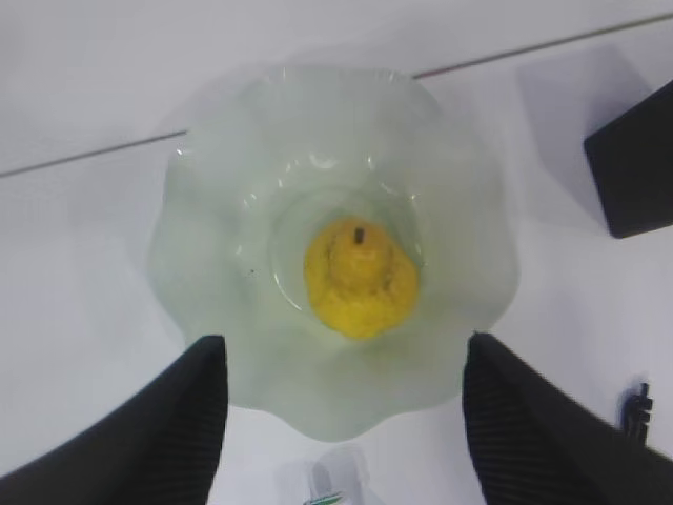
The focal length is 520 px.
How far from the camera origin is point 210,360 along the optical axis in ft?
0.34

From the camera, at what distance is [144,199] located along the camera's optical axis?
1.180 feet

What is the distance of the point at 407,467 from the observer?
1.114 feet

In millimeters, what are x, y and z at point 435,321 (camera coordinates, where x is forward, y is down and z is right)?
(332, 55, 64)

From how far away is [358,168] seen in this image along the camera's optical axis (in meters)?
0.36

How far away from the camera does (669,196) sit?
29.8 centimetres

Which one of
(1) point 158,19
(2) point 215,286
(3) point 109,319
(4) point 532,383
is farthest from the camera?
(1) point 158,19

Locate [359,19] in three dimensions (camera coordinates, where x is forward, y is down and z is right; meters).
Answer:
(0.380, -0.158, 0.016)

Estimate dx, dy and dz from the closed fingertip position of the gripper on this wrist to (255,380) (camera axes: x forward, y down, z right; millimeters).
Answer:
(185, 53, -50)

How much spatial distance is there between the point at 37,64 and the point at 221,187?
6.68 inches

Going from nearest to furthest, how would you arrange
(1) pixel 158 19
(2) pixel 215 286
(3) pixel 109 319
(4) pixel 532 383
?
1. (4) pixel 532 383
2. (2) pixel 215 286
3. (3) pixel 109 319
4. (1) pixel 158 19

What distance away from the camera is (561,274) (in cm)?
35.9

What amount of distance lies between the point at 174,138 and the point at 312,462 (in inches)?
9.42

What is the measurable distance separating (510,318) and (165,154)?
0.868 ft

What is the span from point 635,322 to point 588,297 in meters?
0.04

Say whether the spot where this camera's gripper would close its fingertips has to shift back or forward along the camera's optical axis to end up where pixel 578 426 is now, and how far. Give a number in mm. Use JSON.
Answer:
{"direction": "back", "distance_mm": 40}

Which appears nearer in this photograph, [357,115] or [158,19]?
[357,115]

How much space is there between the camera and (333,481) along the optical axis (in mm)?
338

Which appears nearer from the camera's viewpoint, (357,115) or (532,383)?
(532,383)

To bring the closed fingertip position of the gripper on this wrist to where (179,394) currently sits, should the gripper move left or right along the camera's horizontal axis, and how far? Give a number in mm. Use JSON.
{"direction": "left", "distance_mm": 29}

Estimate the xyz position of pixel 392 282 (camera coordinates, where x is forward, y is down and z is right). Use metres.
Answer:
(0.296, 0.027, 0.032)

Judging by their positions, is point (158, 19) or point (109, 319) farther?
point (158, 19)

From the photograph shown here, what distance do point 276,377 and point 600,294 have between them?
22.7 cm

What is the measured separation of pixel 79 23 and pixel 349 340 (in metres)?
0.30

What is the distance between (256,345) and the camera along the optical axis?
0.33 metres

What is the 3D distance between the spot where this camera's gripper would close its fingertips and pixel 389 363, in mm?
211

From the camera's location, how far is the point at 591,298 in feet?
1.17
